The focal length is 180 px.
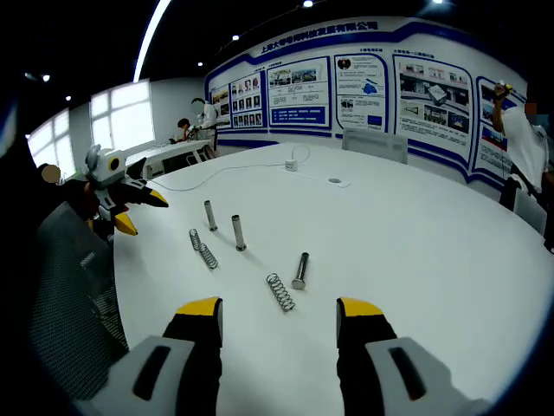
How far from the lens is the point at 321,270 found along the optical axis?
0.24 metres

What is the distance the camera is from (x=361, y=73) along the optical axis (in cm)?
151.1

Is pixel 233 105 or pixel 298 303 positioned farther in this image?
pixel 233 105

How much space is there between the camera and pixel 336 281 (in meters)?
0.22

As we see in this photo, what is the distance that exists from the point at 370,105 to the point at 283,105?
1402mm

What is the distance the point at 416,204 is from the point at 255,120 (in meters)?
3.32

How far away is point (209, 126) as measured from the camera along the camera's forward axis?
2372 millimetres

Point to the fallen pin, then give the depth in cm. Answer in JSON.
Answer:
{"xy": [300, 271], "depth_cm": 22.2}

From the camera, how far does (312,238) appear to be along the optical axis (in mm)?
300

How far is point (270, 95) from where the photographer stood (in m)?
2.61

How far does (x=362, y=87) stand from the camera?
160.3 cm

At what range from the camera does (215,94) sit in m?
3.58

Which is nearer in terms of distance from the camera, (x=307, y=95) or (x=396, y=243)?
(x=396, y=243)

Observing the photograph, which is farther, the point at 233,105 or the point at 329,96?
the point at 233,105

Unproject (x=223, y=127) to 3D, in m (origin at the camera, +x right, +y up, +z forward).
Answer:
(-1.367, 2.068, 3.915)

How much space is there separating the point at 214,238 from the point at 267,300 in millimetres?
160

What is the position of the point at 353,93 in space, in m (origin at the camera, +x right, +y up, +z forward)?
(0.879, 1.449, 1.722)

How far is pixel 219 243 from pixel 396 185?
55.6 centimetres
